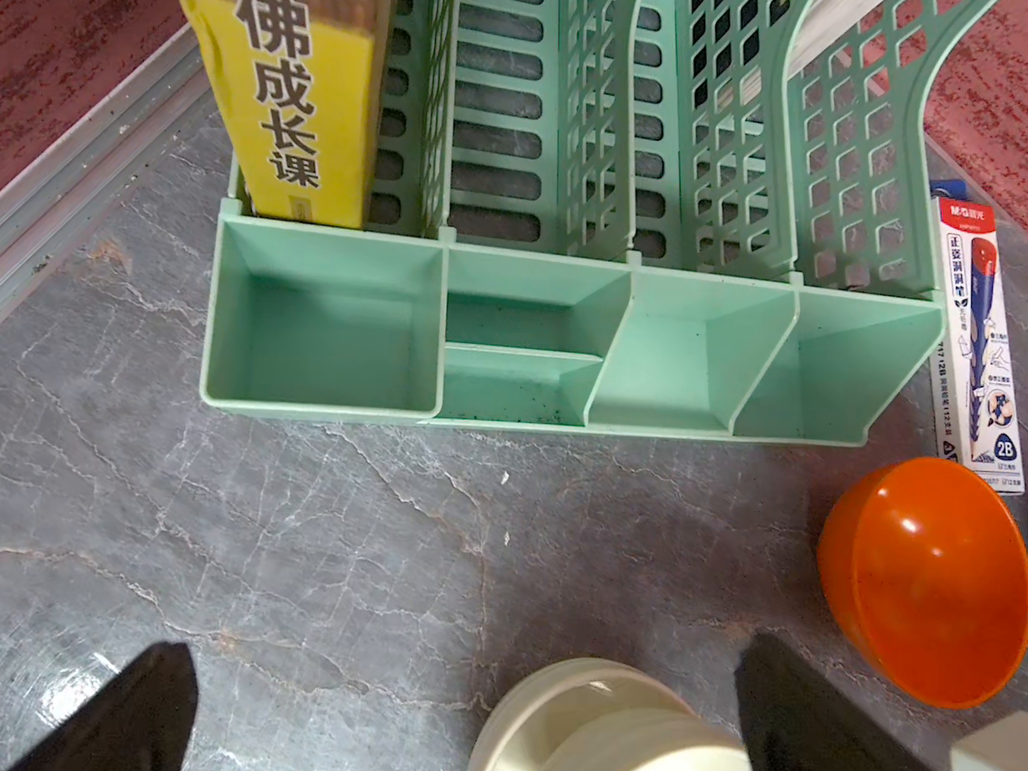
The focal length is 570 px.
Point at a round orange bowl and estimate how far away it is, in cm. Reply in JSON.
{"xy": [918, 553], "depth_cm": 33.6}
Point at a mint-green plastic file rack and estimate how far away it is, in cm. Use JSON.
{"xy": [611, 316], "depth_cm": 24.9}
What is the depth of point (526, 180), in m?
0.328
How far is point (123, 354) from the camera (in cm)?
27.1
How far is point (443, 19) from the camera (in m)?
0.262
